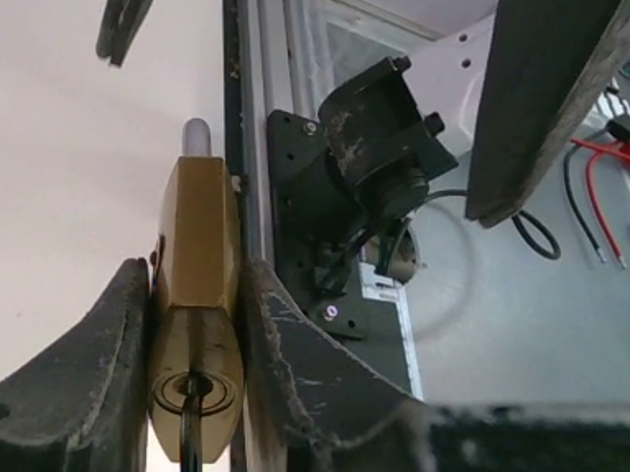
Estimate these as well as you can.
Which one is more in the foreground, the surface at column 214, row 198 or the surface at column 56, row 208?

The closer one is the surface at column 214, row 198.

Which is the more distant of the brass padlock at column 196, row 239 and the surface at column 338, row 18?

The surface at column 338, row 18, by depth.

Depth to the dark key at column 191, row 464, please. A rough figure will do.

It's 12 cm away.

How far does the camera sit from the surface at column 18, row 334? A rough figure will do.

The camera is 39 cm from the surface at column 18, row 334.

Camera-wise, the surface at column 33, row 38 or the surface at column 574, row 278, which is closer?

It's the surface at column 33, row 38.

